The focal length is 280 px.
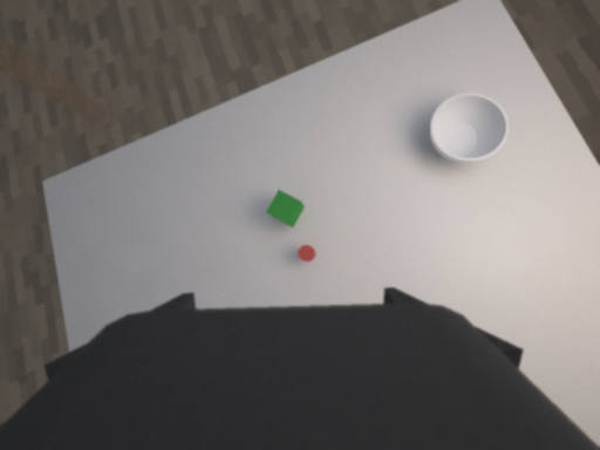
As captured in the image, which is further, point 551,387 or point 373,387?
point 551,387

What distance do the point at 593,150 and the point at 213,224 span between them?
1467mm

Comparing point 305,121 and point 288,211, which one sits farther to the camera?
point 305,121

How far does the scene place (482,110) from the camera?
411mm

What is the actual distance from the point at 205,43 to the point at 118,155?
1.260m

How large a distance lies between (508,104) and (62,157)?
6.397 feet

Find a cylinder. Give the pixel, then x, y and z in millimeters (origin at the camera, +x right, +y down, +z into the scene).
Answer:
(306, 253), at (10, 43, 424)

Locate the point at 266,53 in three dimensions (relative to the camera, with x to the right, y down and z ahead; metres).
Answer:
(-0.168, -0.861, 1.409)

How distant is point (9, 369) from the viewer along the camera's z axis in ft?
4.535

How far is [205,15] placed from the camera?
1.505 meters

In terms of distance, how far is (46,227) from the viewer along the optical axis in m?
1.472

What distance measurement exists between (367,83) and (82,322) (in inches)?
25.35

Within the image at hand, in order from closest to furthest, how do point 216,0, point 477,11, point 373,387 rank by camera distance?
point 373,387 → point 477,11 → point 216,0

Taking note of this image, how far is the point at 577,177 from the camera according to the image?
400 millimetres

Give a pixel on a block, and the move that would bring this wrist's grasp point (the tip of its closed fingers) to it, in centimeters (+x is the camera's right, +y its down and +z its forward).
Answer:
[285, 208], offset (-1.8, -5.9, 29.8)

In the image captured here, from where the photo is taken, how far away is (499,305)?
392 millimetres

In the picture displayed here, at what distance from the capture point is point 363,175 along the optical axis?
451 millimetres

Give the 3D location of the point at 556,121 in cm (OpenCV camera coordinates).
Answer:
(37.9, -15.3, 41.5)

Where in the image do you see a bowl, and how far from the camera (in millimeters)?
(469, 128), 430 millimeters

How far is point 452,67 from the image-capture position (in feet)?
1.486
